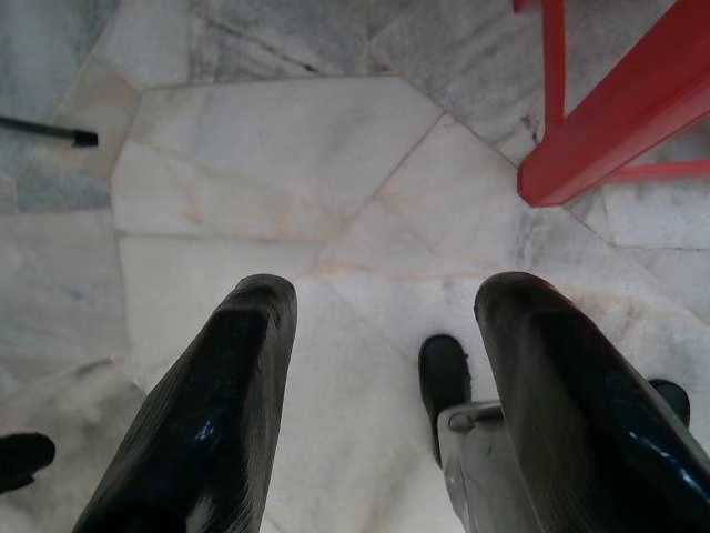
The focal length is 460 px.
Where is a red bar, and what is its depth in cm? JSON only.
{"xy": [655, 93], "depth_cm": 37.1}
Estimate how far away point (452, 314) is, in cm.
66.2
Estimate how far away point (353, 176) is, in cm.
68.9
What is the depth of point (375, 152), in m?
0.687
